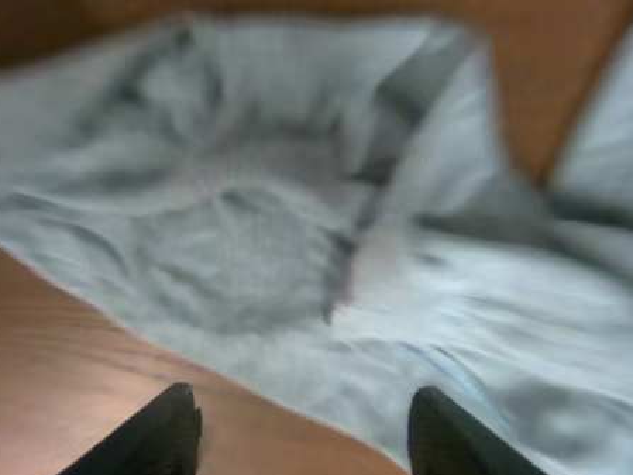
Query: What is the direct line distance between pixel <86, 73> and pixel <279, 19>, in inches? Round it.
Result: 4 inches
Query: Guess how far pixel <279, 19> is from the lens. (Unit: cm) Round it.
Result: 17 centimetres
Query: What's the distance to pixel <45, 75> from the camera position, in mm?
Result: 207 millimetres
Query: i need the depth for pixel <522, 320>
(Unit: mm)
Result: 152 millimetres
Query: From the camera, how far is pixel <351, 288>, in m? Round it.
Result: 0.17 metres
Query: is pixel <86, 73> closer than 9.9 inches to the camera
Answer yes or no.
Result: Yes
